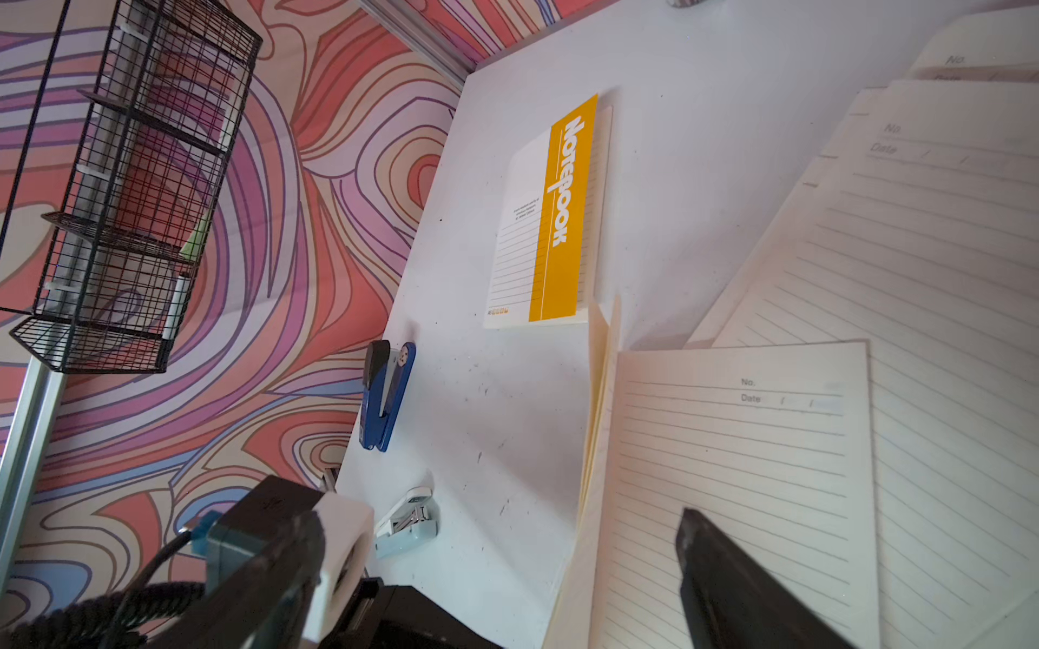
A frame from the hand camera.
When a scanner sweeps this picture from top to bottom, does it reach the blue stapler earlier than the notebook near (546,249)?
No
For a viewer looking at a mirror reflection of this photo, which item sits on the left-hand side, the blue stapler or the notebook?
The notebook
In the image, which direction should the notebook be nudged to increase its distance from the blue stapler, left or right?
Right
